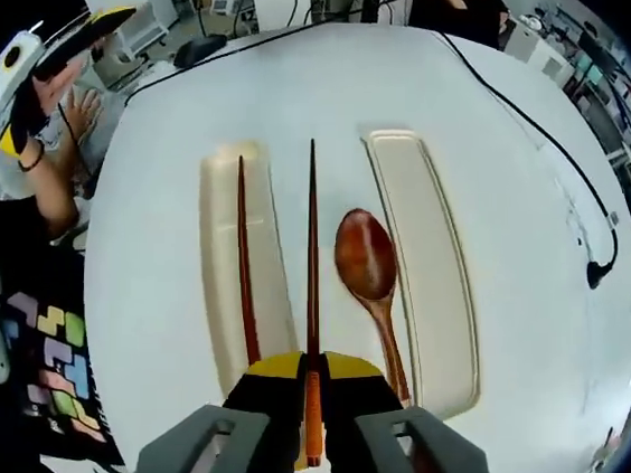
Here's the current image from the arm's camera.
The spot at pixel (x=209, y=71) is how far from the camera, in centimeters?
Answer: 25.5 centimeters
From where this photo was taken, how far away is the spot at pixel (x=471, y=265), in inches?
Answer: 6.0 inches
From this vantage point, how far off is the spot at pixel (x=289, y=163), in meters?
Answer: 0.187 meters
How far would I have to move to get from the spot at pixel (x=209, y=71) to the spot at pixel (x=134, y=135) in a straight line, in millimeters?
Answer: 140 millimeters
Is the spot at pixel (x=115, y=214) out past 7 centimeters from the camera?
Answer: Yes
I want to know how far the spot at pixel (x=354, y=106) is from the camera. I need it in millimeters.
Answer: 209 millimeters
